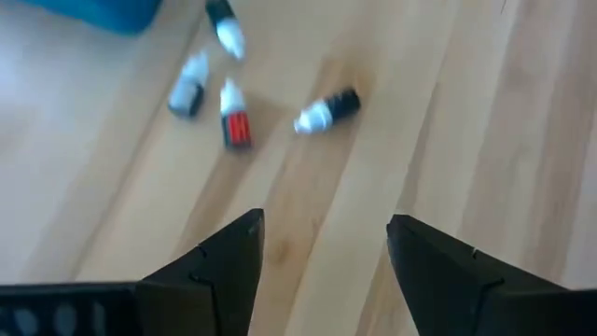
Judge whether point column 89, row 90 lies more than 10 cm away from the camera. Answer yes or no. yes
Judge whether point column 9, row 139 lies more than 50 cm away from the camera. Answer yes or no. no
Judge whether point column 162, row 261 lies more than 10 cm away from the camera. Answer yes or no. yes
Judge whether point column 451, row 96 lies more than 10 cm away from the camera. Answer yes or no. yes
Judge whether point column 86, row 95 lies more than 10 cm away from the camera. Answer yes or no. yes
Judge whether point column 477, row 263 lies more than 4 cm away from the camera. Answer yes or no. yes
